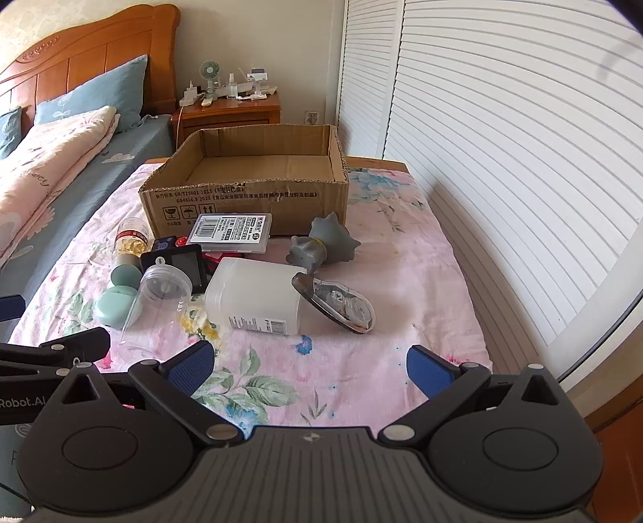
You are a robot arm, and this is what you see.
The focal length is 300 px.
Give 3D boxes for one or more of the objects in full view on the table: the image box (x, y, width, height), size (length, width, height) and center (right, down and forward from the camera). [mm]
white plastic container: [205, 257, 100, 77], [81, 55, 40], [-58, 36, 267] mm

